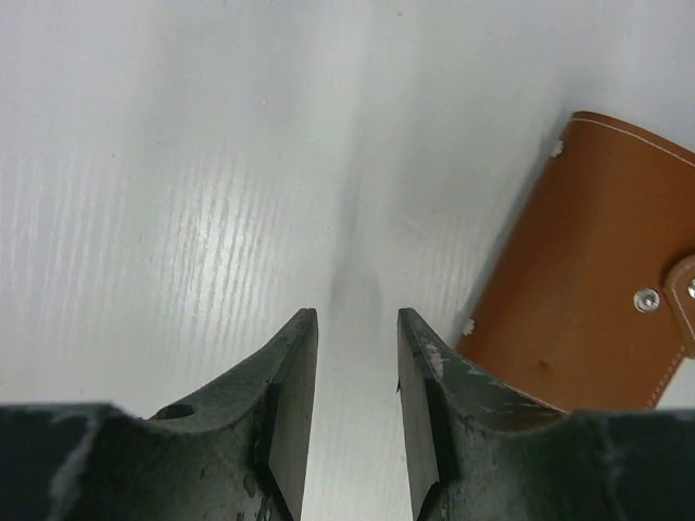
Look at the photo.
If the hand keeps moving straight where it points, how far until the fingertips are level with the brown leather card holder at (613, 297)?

1.6 cm from the fingertips.

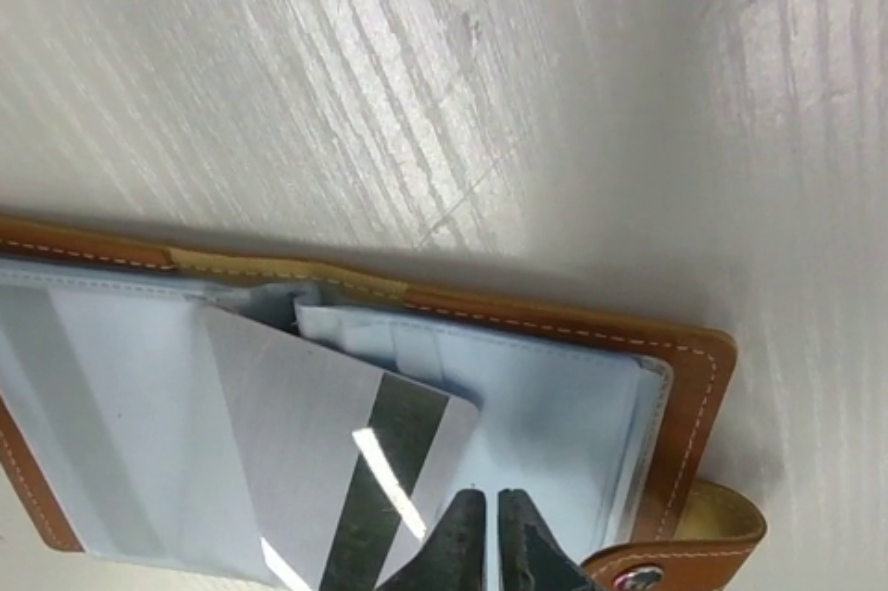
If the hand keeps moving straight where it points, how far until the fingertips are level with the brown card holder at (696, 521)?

1.2 cm from the fingertips.

